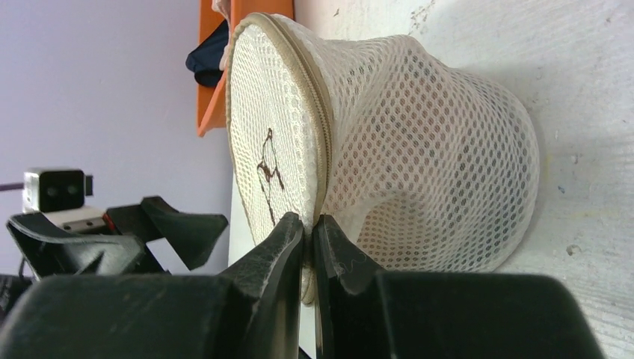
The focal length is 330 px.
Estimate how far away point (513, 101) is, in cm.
18.0
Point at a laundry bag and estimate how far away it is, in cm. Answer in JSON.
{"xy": [381, 140], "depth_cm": 14.2}
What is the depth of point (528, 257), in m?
0.181
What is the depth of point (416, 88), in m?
0.148
